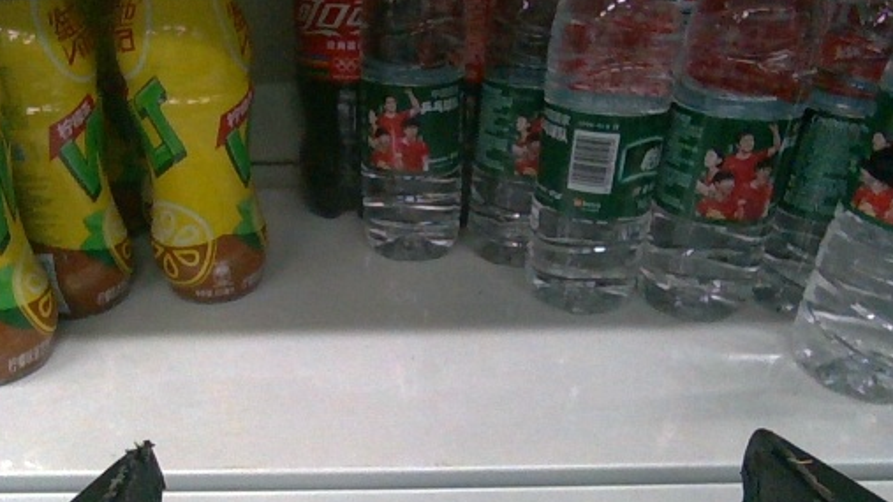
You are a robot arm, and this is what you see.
Estimate the distance from the camera to the cola bottle located at (330, 55). Answer in mm. Number only.
456
Is the cola bottle located at (330, 55) sitting left or right of the fingertips?
left
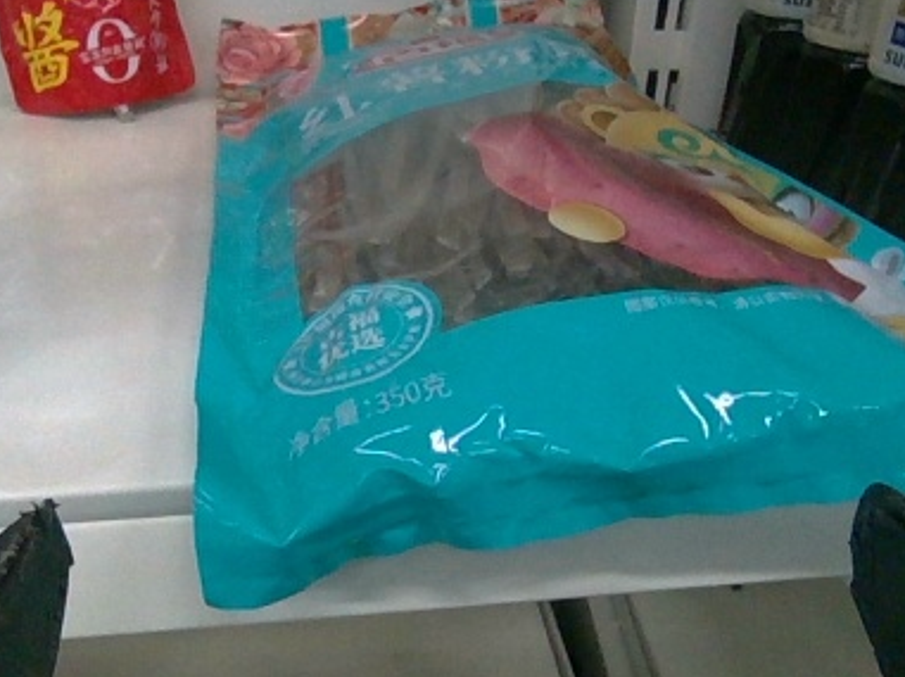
Estimate the distance from the camera to the teal snack bag located at (585, 262). Answer in mm. Number only.
235
Is the teal snack bag located at (585, 262) sitting left or right of the fingertips?
right
